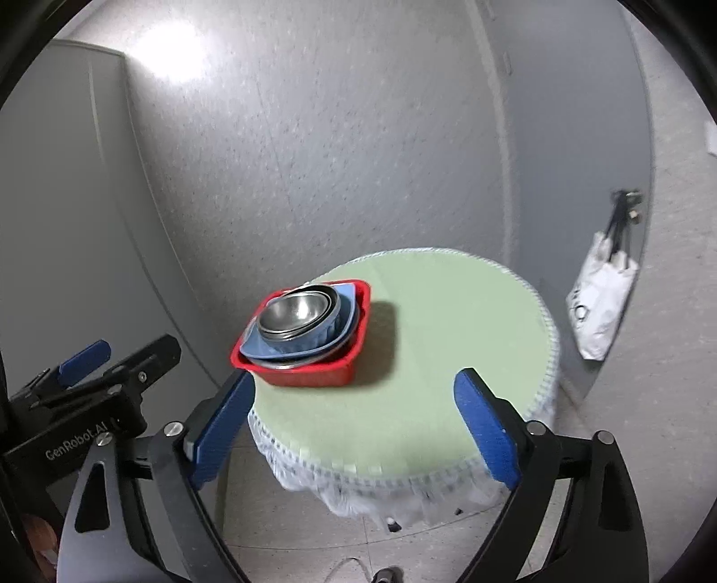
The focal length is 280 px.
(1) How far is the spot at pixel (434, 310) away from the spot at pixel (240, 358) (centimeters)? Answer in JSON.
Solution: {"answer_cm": 34.8}
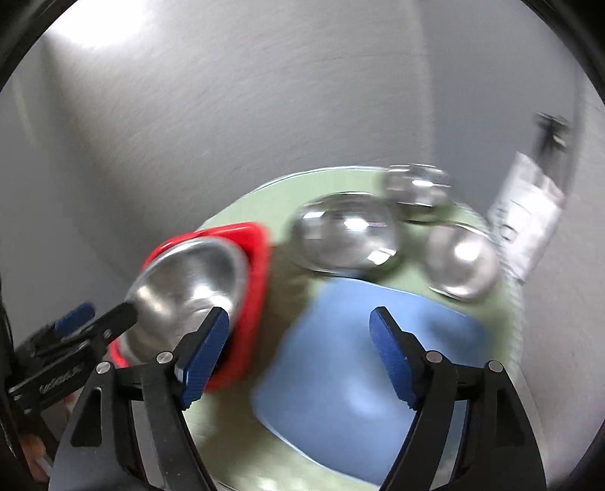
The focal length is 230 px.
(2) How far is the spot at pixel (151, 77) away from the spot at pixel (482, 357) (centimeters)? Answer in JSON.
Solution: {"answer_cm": 129.3}
